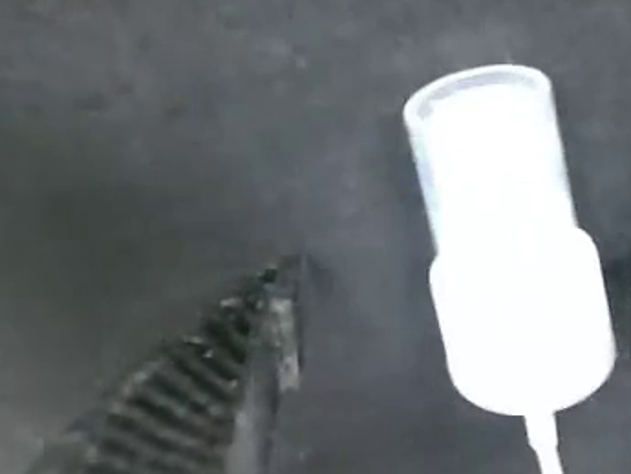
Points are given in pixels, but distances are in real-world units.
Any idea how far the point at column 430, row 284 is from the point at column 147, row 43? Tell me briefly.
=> 0.056 m or so.
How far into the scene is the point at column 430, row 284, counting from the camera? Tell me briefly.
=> Roughly 0.130 m from the viewpoint.
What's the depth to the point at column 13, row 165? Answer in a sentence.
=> The point at column 13, row 165 sits about 0.120 m away.
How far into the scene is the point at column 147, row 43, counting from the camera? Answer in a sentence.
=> It's about 0.109 m away.
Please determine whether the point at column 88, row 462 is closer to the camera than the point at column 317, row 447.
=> Yep.
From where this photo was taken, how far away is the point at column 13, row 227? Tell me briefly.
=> Roughly 0.126 m.
